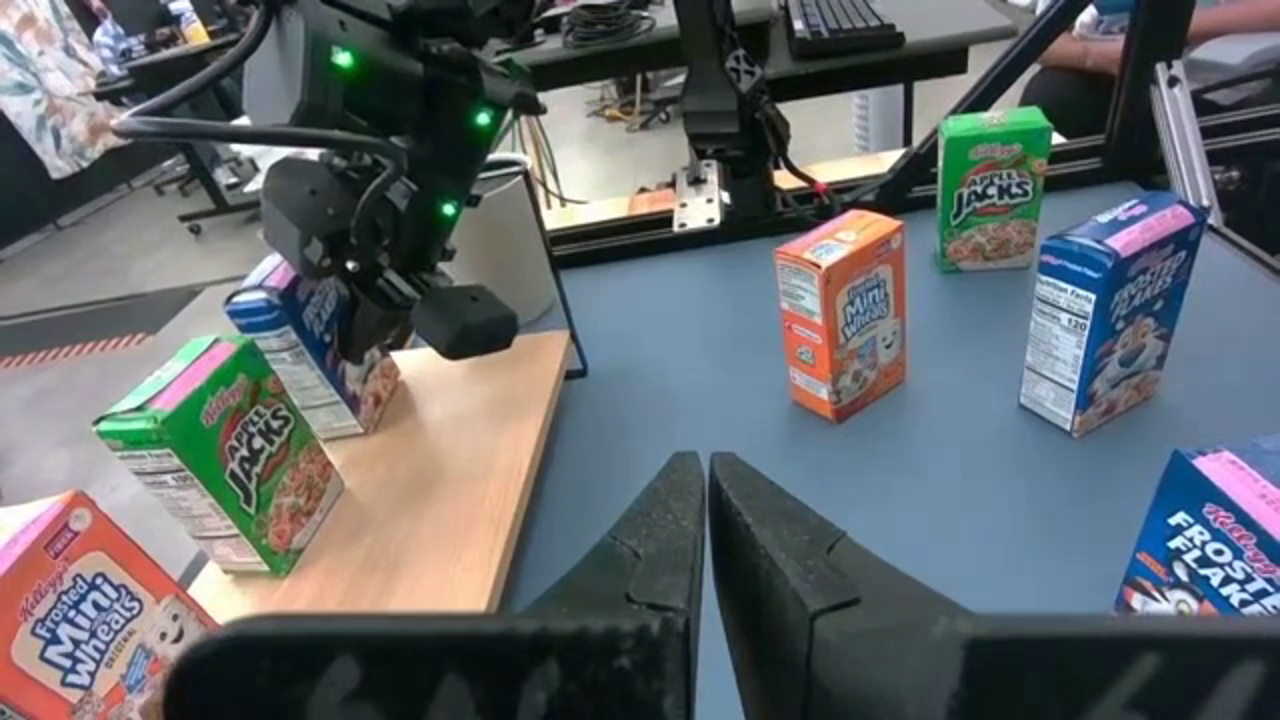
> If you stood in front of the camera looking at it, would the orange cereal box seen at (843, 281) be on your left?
yes
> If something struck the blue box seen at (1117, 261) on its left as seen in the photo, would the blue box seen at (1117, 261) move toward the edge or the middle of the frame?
the edge
